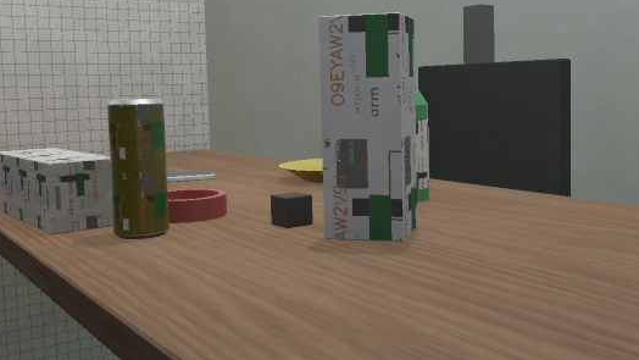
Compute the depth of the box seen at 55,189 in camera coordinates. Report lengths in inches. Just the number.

29.1

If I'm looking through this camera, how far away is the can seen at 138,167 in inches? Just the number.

27.3

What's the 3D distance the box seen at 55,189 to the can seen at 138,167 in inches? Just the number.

4.1

